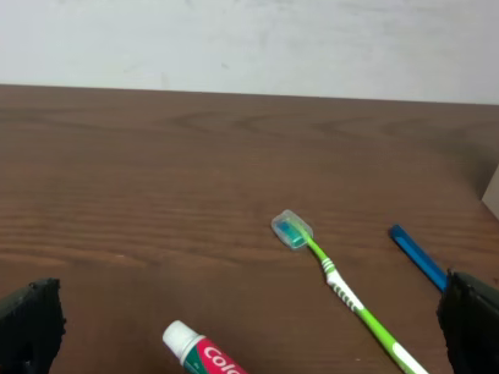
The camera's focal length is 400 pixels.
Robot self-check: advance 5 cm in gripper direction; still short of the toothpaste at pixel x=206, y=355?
Yep.
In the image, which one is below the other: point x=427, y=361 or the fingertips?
Point x=427, y=361.
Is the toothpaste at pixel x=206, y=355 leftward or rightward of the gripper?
Left.
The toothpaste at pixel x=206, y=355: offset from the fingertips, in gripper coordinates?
Left by 2.1 cm, down by 13.4 cm, forward by 8.6 cm.
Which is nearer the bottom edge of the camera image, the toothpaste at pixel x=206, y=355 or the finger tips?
The toothpaste at pixel x=206, y=355.
